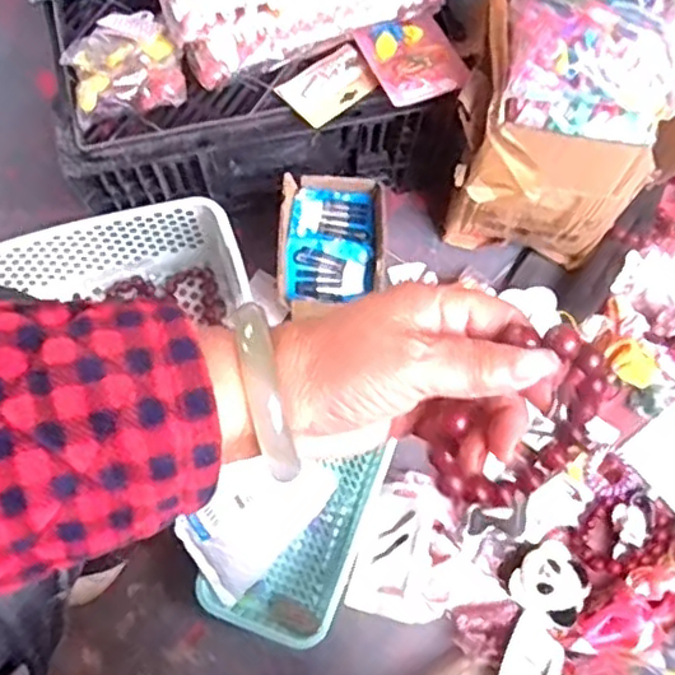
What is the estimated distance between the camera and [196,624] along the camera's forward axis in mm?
743

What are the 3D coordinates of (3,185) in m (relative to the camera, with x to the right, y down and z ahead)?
(-0.382, -0.174, 0.874)

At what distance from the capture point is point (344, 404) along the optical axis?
29.2cm

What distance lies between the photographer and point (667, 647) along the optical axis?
73.6cm

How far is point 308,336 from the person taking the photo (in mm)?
293

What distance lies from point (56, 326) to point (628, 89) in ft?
1.646

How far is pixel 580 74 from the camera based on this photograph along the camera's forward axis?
23.39 inches

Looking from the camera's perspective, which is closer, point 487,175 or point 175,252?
point 487,175

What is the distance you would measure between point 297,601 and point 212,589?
0.293 ft

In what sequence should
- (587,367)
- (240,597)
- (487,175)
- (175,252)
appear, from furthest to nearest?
(175,252) → (240,597) → (487,175) → (587,367)

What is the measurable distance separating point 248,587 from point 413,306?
511mm

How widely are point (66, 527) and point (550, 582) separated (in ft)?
1.897

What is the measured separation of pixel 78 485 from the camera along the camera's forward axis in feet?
0.897

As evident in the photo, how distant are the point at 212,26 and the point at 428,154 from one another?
0.928 ft

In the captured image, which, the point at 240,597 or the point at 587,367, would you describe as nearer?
the point at 587,367

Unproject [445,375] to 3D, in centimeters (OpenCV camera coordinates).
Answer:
(4.1, 1.4, 29.2)

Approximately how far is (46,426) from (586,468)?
0.638 m

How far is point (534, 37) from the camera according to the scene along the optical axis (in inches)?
23.58

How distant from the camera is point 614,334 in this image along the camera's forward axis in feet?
2.661

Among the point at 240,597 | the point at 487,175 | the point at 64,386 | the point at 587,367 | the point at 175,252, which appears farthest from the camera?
the point at 175,252

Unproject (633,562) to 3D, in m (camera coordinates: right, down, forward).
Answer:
(0.293, 0.222, 0.754)

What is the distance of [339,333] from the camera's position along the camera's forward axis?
291 millimetres

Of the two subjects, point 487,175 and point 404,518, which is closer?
point 487,175
